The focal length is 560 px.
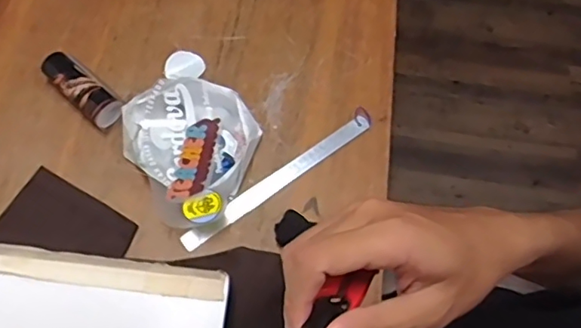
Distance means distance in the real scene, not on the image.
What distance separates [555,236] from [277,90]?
607 millimetres

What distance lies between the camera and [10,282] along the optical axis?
0.594m

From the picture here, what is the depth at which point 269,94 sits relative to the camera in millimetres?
894

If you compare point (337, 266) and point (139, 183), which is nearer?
point (337, 266)

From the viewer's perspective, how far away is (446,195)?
5.614ft

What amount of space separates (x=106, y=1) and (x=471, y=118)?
121.7 cm

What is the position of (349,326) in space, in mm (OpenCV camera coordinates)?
(28, 76, 262)

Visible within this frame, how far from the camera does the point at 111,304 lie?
0.588 metres

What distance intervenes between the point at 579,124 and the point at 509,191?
0.349 metres

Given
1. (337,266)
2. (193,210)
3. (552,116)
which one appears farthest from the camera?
(552,116)

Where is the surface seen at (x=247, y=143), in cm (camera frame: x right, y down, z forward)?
(-6.4, -3.1, 82.4)

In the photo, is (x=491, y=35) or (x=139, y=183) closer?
(x=139, y=183)

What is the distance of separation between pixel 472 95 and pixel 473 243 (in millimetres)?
1608

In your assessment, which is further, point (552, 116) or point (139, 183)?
point (552, 116)

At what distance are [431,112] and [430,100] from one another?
3.8 cm

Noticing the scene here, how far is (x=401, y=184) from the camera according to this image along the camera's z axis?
1682mm

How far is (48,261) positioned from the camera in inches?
24.13

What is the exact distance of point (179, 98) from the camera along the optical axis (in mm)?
844

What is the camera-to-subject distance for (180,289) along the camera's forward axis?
1.991ft

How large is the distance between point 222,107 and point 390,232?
612mm

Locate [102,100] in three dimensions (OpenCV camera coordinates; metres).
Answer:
(-0.282, -0.096, 0.841)

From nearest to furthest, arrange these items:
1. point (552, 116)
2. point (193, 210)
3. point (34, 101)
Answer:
point (193, 210), point (34, 101), point (552, 116)

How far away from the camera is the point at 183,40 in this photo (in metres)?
0.917
